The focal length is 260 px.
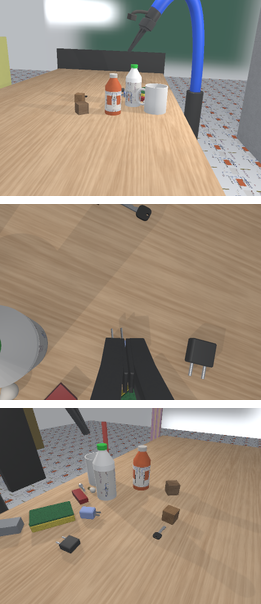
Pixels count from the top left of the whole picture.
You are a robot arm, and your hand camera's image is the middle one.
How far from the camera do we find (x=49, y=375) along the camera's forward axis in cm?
33.0

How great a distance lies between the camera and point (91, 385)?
1.118ft

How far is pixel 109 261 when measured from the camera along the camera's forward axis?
0.371 meters

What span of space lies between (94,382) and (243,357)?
0.219 meters

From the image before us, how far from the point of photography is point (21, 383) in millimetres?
321

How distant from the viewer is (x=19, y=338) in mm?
199

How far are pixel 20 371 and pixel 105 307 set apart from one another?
0.559 feet

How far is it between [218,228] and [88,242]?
0.661 ft

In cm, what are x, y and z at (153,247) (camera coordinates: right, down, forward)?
(3.3, -7.9, 38.9)

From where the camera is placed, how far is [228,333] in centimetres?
39.6

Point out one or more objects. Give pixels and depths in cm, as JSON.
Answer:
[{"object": "bulb", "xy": [6, 397], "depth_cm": 29.8}, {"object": "key", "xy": [138, 210], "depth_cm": 38.9}, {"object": "plug", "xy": [200, 354], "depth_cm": 36.3}]

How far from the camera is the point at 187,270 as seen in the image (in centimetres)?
39.6

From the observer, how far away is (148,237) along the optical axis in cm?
39.0

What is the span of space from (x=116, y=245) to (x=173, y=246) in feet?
0.282

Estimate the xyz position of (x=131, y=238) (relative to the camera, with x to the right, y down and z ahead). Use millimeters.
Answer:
(2, -91, 384)
